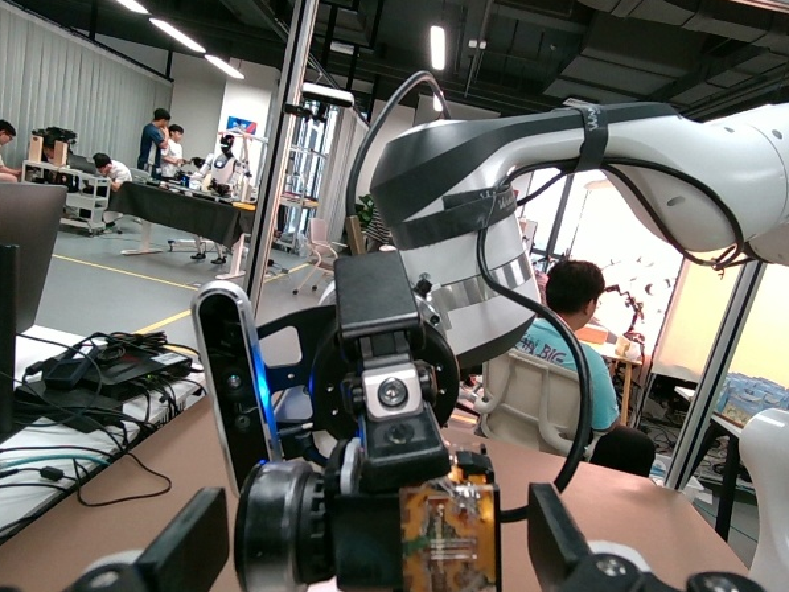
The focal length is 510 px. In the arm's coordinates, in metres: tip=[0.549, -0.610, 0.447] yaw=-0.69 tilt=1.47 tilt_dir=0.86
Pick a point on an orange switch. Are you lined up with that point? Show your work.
Orange switch: pixel (447, 541)
Where the gripper would land if it went straight down: (380, 495)
Gap right in the picture ≈ 0.023 m
Gap up in the picture ≈ -0.009 m
Picture right, in the arm's axes = (cos(yaw), sin(yaw)) = (cos(-0.69), sin(-0.69)) = (0.771, -0.637)
Picture up, in the arm's axes = (-sin(yaw), cos(yaw)) = (0.637, 0.771)
Move = gap right × picture right + gap up × picture up = 0.023 × (0.771, -0.637) + (-0.009) × (0.637, 0.771) = (0.012, -0.022) m
Target = tip + move = (0.549, -0.610) + (0.012, -0.022) = (0.561, -0.632) m
Distance to move = √(0.012² + (-0.022)²) = 0.025 m
Lined up (within 0.02 m)? 0.025 ≥ 0.02, so no
